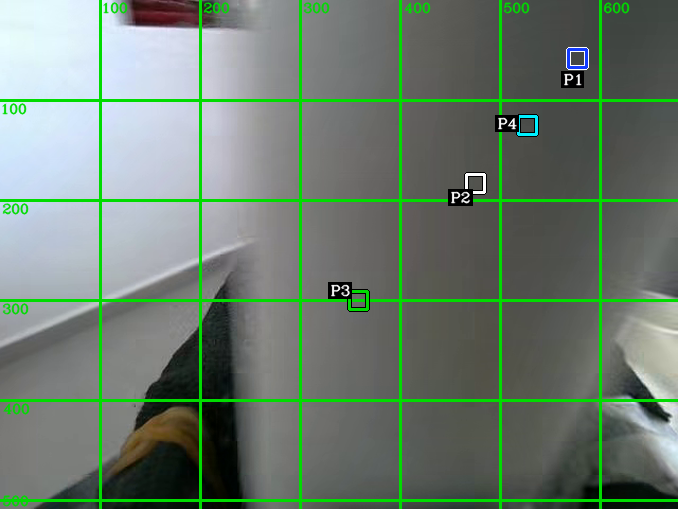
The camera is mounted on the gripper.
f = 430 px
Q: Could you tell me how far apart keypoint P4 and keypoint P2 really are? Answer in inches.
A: 0.5 inches
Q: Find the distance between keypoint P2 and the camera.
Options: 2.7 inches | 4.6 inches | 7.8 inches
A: 2.7 inches
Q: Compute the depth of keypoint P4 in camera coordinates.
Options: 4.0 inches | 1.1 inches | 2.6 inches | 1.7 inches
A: 2.6 inches
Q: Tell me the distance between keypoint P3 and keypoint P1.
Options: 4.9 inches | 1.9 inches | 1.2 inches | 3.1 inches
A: 1.9 inches
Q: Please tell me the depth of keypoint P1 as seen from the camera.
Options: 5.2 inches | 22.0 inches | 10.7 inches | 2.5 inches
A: 2.5 inches
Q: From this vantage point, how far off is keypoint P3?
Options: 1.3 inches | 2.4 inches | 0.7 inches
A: 2.4 inches
